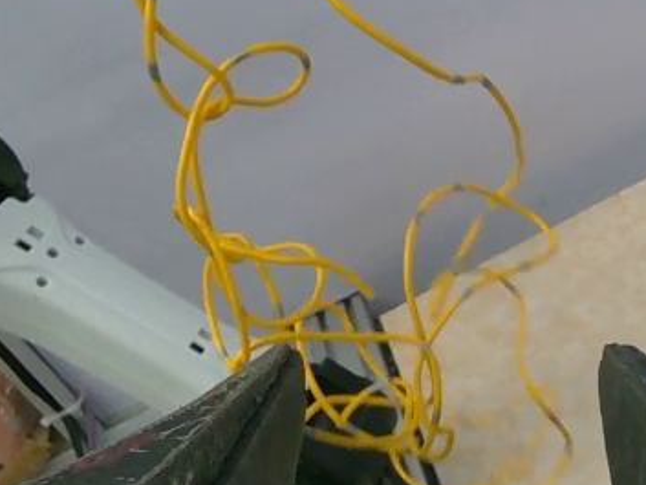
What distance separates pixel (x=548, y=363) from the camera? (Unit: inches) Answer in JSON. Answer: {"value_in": 24.2}
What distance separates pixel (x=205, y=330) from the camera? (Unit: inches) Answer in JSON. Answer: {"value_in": 18.8}
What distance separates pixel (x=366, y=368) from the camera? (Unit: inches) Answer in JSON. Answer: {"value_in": 28.3}
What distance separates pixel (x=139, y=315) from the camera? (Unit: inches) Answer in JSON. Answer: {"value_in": 18.2}
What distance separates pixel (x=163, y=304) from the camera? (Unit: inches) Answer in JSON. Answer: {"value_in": 18.7}
